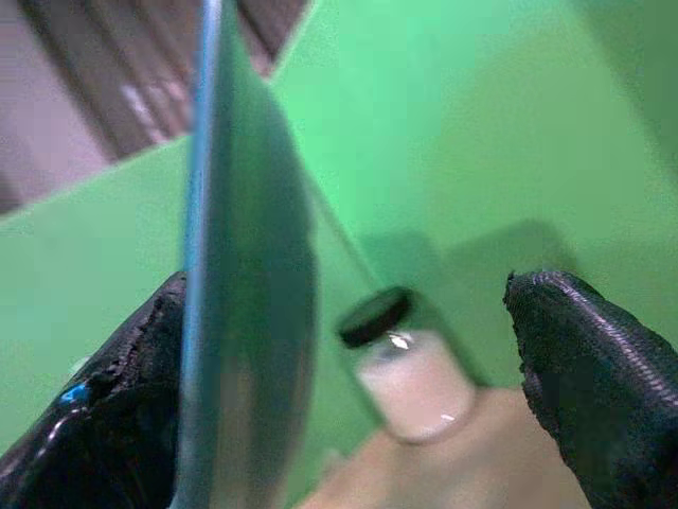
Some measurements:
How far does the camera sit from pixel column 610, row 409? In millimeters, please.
64 millimetres
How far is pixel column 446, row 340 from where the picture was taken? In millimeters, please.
531 millimetres
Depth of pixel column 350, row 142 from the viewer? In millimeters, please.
490 millimetres
